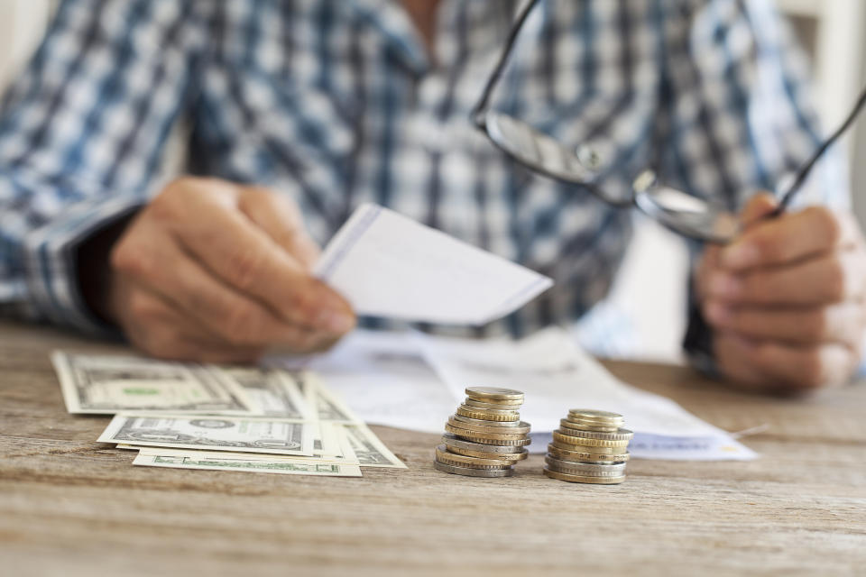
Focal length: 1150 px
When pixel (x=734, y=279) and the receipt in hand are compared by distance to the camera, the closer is the receipt in hand.
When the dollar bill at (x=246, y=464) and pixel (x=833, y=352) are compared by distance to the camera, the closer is the dollar bill at (x=246, y=464).
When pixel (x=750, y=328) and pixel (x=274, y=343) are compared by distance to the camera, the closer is pixel (x=274, y=343).
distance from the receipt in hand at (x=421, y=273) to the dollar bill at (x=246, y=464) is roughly 25.4 cm
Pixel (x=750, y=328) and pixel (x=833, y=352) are 7.9 cm apart.
